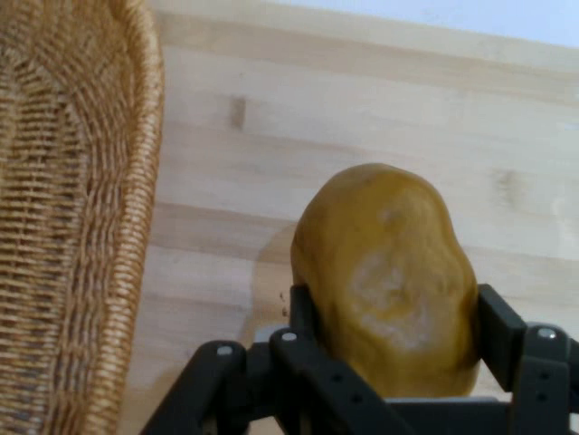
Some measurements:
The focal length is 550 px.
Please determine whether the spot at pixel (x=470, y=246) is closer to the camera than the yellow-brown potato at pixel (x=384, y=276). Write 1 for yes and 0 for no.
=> 0
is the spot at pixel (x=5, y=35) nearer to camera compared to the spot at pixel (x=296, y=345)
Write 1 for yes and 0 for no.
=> 0
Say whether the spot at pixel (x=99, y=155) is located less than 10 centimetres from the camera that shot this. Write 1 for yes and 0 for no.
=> 0
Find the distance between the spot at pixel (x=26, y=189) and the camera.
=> 27.3 centimetres.
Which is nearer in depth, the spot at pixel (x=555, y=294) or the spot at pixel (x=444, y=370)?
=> The spot at pixel (x=444, y=370).
